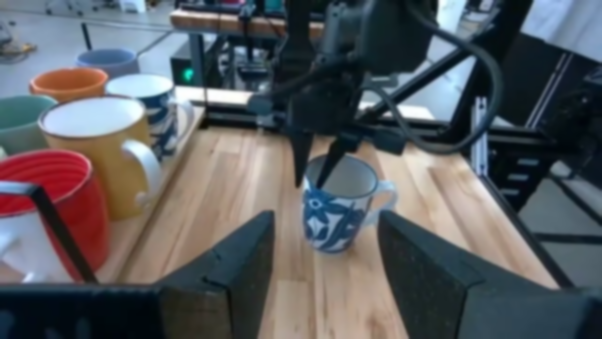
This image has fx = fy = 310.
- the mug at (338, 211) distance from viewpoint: 34 cm
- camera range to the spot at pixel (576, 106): 61 cm
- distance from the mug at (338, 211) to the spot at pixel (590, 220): 230 cm
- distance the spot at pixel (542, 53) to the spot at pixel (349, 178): 277 cm
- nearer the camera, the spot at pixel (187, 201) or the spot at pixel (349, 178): The spot at pixel (349, 178)
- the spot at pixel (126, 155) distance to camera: 30 cm
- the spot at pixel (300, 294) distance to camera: 35 cm
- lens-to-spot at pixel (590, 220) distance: 184 cm
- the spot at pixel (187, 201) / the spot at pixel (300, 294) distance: 22 cm
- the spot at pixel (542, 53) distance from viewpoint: 231 cm
